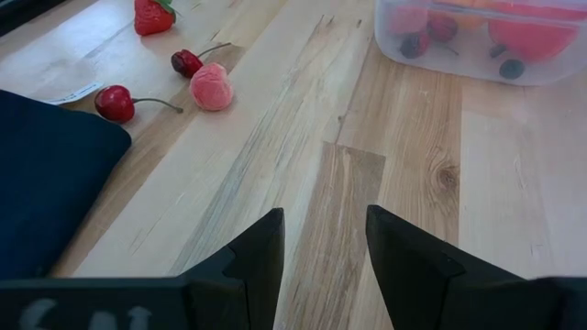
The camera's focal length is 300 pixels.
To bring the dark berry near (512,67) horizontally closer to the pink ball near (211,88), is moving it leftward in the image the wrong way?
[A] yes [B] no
[B]
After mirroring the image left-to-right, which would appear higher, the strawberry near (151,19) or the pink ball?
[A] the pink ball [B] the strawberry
[B]
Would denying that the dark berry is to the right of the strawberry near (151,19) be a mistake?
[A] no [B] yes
[B]
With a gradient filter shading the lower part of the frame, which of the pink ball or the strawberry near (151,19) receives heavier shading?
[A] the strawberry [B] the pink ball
[B]
